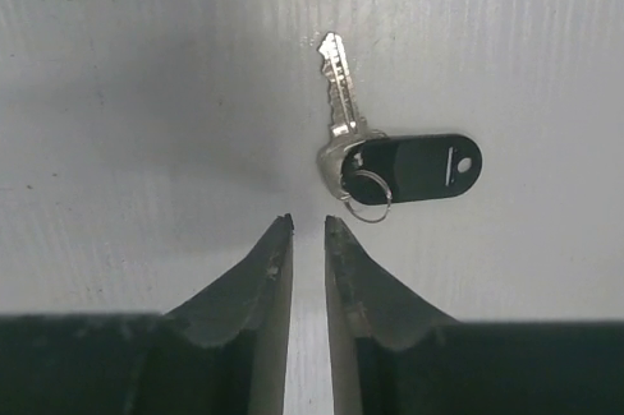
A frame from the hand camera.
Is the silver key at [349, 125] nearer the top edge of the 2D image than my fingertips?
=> Yes.
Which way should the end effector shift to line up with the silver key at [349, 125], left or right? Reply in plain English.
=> With respect to the fingers, the silver key at [349, 125] is located on the right.
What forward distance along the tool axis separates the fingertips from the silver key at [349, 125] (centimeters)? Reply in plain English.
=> Only counting the approach direction, the silver key at [349, 125] is forward of the fingertip plane by 3.1 centimeters.
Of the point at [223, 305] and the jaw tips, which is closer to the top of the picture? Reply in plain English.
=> The jaw tips are nearer the top of the picture than the point at [223, 305].
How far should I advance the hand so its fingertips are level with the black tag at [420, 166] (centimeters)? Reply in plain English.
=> Looking down the gripper's axis, the fingertips are behind the black tag at [420, 166] by 2.3 centimeters.
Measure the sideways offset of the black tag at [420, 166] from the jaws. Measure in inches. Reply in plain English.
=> The left/right gap between the gripper fingers and the black tag at [420, 166] measures 1.4 inches to the right.
